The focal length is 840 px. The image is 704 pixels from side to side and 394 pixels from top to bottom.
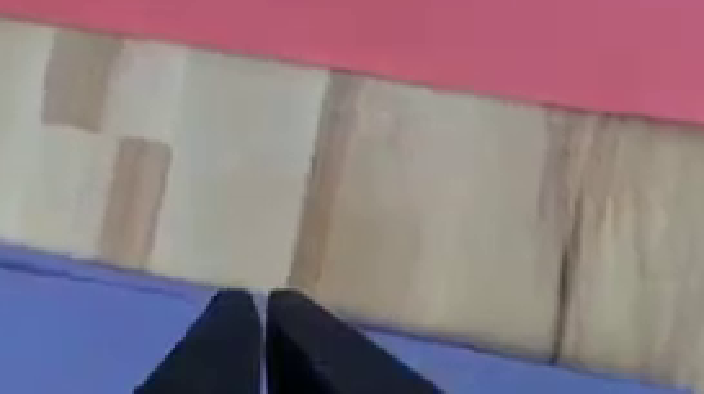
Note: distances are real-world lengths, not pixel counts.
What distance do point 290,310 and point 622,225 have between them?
0.19 m

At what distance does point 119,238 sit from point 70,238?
0.02 metres

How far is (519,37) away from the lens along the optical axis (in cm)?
26.3

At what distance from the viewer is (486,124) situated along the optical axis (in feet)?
0.86

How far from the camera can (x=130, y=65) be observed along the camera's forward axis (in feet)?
0.84

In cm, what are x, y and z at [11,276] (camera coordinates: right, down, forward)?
(-10.6, 2.5, 24.6)

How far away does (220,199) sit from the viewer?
0.843ft

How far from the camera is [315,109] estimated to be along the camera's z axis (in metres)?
0.26

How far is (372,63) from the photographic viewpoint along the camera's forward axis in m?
0.26

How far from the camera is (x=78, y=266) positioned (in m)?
0.25

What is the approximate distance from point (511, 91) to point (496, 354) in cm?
7.8

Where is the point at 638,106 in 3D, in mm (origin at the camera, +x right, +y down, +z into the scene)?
(82, -27, 265)

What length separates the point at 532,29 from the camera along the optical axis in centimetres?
26.3

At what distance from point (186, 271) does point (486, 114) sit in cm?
10.3

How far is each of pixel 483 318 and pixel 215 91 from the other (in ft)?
0.35

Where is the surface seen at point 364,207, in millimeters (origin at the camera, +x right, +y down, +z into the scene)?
(3, 3, 260)

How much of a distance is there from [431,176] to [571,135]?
0.04 meters

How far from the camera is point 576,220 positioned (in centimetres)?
26.5
